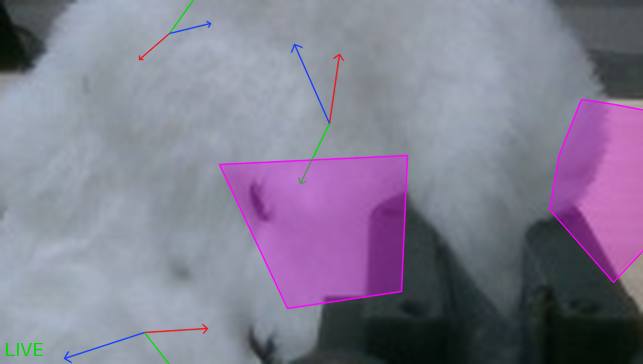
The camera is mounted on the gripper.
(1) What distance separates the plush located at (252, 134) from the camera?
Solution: roughly 5.3 in
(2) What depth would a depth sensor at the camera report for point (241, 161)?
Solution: roughly 5.3 in
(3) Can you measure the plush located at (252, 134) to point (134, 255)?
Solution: roughly 1.5 in
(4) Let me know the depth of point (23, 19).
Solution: roughly 86.1 in
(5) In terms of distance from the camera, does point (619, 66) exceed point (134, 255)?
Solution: yep
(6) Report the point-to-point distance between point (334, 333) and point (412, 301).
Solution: roughly 0.4 in
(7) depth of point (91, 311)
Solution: roughly 6.1 in
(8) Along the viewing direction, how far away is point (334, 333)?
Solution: roughly 3.4 in
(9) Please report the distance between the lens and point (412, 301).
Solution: roughly 3.2 in
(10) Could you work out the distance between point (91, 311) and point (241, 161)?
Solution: roughly 1.8 in
